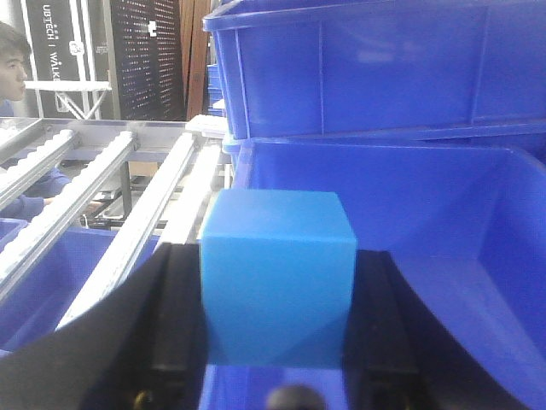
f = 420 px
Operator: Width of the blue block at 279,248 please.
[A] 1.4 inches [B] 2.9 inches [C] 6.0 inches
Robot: A
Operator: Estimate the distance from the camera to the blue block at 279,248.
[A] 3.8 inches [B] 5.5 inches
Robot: A
